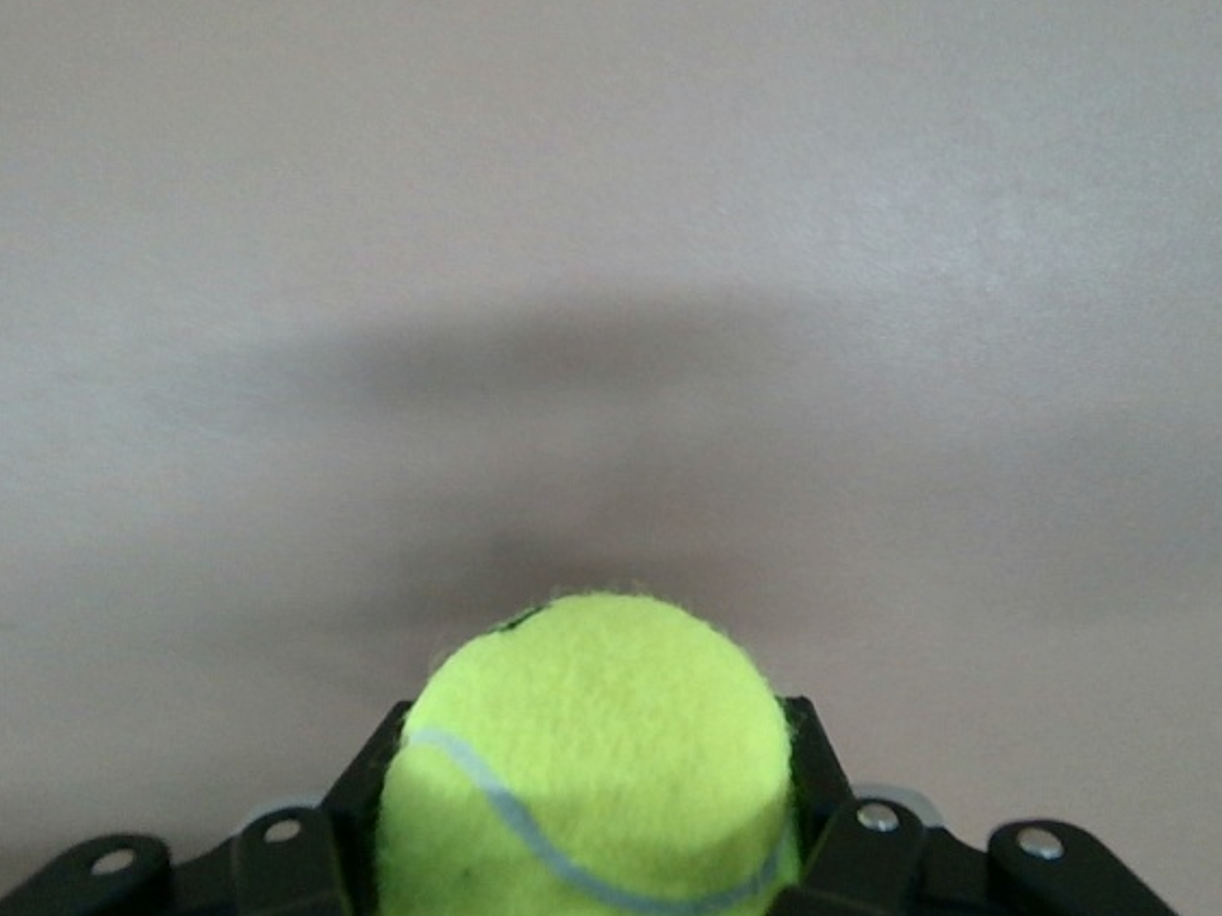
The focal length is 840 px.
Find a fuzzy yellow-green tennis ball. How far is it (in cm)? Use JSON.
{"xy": [589, 780], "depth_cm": 10.9}
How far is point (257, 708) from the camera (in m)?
0.316
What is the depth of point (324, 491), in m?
0.302
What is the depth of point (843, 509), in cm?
28.6
